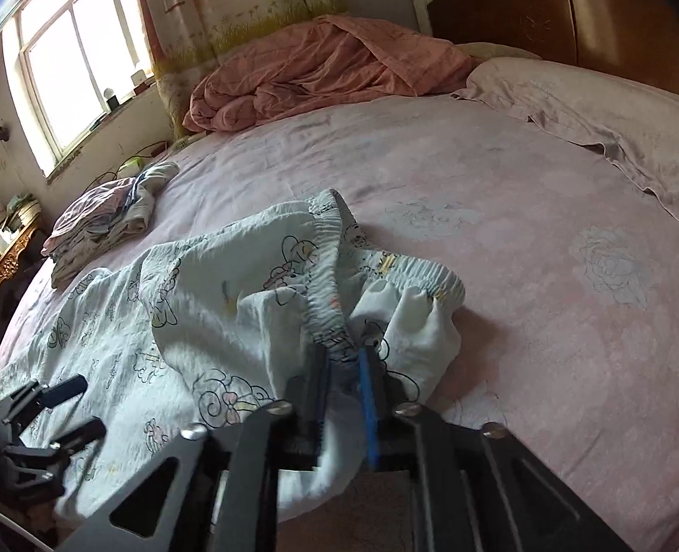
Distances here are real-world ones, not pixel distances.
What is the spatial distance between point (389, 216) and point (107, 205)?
0.523 metres

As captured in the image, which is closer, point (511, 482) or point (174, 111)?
point (511, 482)

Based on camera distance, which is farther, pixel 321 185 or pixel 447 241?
pixel 321 185

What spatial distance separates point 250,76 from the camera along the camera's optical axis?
2.337 feet

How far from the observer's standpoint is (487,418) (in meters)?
0.095

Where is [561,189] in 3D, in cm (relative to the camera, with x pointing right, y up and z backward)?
(20.2, 8.0, -19.1)

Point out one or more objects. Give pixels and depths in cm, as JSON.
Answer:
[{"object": "pants", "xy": [233, 302], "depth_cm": 13.1}]

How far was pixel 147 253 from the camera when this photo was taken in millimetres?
248

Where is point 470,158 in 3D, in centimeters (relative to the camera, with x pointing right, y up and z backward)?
(14.4, 13.1, -27.2)

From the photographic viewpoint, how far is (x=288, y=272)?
143 millimetres

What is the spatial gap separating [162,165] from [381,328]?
0.712 meters

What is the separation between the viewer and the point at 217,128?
2.483 ft

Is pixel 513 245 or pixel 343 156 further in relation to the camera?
pixel 343 156

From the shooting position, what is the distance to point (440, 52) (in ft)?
1.537

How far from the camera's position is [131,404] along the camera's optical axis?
138mm

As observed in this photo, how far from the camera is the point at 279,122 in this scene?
0.645 m

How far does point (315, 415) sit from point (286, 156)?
42.6cm

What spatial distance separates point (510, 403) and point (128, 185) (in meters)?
0.670
